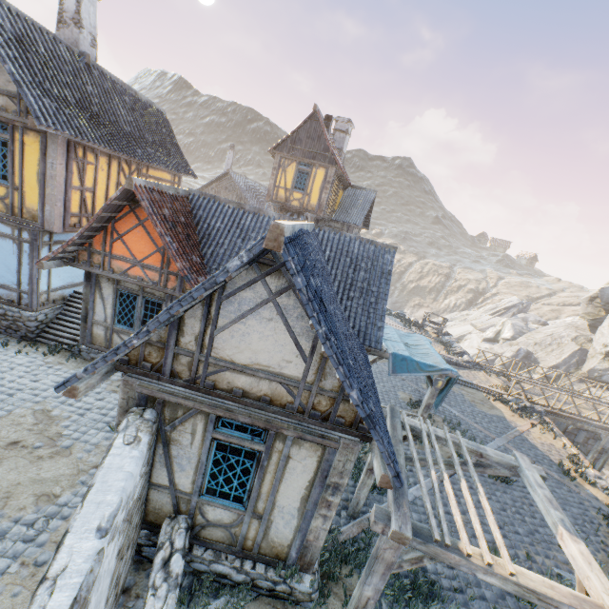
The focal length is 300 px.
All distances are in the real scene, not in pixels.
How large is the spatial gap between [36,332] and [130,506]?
992cm

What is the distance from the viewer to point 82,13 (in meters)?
11.1

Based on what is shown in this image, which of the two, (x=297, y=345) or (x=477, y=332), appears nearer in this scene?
(x=297, y=345)

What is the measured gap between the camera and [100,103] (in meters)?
11.4

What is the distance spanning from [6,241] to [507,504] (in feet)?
59.7

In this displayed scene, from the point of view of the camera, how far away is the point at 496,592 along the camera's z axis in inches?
267

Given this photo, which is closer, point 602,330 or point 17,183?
point 17,183

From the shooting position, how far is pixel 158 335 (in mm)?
4930

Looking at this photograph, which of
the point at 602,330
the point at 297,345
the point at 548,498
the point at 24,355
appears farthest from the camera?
the point at 602,330

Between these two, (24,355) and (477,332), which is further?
(477,332)

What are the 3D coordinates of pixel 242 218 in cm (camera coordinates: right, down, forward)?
(-221, -306, 1082)

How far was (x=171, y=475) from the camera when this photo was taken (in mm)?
5340

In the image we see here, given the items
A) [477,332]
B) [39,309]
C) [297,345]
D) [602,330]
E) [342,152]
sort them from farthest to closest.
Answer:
[477,332]
[602,330]
[342,152]
[39,309]
[297,345]

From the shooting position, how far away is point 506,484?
1026cm

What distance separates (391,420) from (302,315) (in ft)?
11.5

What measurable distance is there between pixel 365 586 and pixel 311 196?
1909 centimetres

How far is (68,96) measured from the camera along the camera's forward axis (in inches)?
382

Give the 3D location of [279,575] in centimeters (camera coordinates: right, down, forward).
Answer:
(-46, 497, 559)

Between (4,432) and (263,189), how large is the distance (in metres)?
34.7

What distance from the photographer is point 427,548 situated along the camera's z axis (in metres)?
4.08

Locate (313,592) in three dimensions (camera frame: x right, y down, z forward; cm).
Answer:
(16, 523, 553)

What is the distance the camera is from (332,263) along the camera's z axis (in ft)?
34.1

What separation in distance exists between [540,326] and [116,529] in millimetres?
53725
